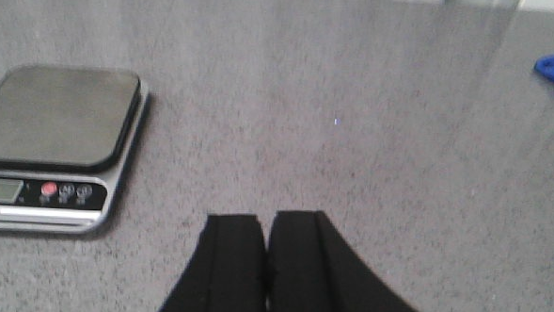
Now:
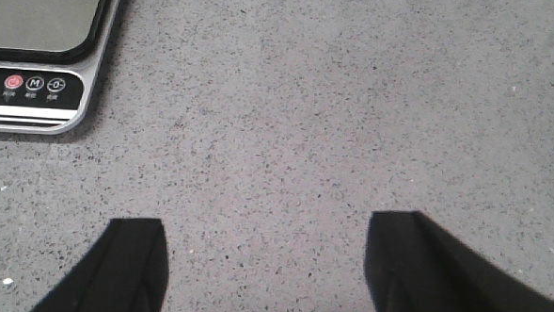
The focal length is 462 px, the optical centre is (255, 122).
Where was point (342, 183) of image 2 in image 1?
hidden
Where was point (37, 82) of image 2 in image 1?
[68, 188]
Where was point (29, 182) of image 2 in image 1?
[56, 274]
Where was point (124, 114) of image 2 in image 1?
[139, 215]
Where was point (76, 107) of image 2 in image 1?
[100, 210]
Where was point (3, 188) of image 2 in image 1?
[33, 279]
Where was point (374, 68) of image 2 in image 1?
[353, 175]
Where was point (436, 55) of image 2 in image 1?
[405, 164]
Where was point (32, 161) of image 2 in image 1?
[59, 256]
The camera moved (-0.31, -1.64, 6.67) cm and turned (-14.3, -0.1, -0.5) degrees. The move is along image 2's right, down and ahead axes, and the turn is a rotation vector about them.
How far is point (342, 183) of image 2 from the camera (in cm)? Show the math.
Same point in image 1: hidden, so can't triangulate
Estimated depth ≈ 32.3 cm
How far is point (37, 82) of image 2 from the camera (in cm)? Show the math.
Same point in image 1: (68, 188)
Lens distortion: small
Corrected for the turn = (68, 188) rotated by (14.3, 0.1, 0.5) degrees = (70, 70)
Parallax in x = 70 − 37 = 33 px
Pixels from centre = 70 − 255 = -185 px
Depth = (focal length × move right − pixels from centre × move ahead) / parallax = (462 × (-0.31) − (-185) × 6.67) / 33 = (-143.22 − (-1233.95)) / 33 = 1090.73 / 33 = 33.1 cm
